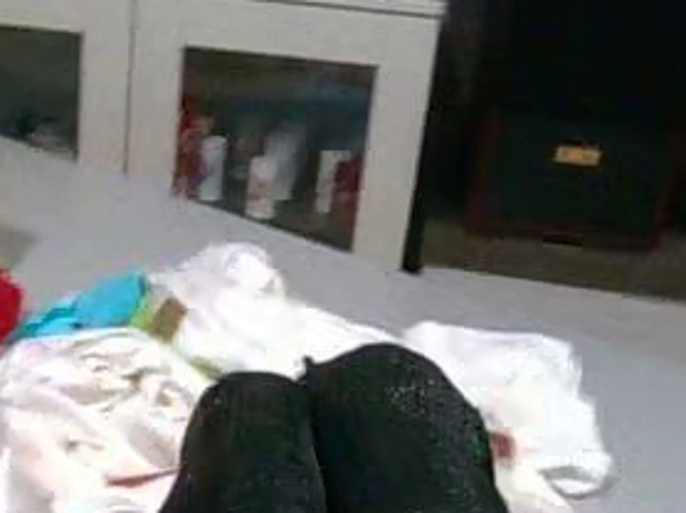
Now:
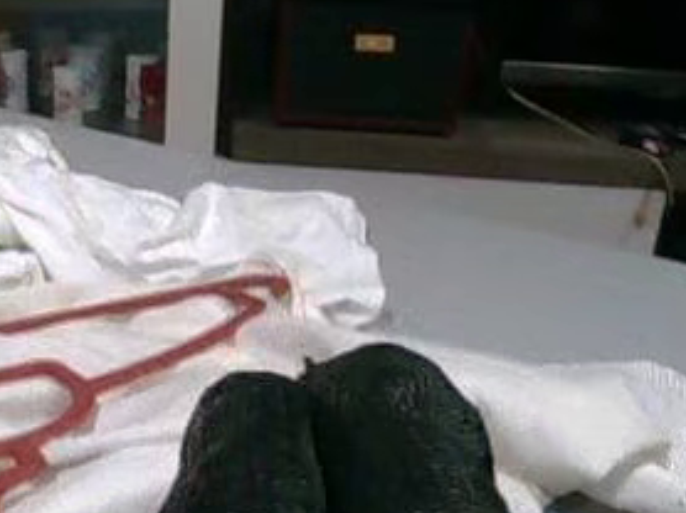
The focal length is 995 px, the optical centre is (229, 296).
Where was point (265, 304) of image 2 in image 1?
hidden
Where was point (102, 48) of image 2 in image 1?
[298, 140]
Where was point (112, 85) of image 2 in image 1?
[303, 176]
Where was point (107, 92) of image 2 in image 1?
[298, 183]
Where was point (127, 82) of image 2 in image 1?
[319, 176]
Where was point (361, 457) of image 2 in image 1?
on the gripper
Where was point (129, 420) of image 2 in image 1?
out of view
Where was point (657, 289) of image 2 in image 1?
out of view
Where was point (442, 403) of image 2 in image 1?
on the gripper
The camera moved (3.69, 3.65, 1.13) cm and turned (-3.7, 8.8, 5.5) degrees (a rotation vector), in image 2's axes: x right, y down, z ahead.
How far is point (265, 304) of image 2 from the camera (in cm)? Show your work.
In image 1: hidden, so can't triangulate
Depth by eye: about 47.2 cm
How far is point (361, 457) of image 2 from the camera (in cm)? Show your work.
In image 1: it moves with the camera, so can't triangulate
Depth by eye: about 8.1 cm
